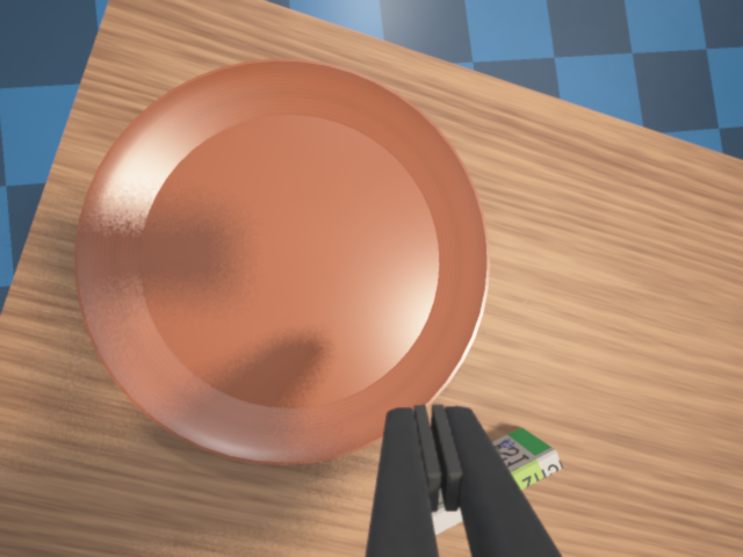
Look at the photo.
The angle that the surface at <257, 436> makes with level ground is 28°.
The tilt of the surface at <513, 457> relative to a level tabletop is 90°.
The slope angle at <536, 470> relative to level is 1°.
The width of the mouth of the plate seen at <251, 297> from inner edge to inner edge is 14.5 centimetres.
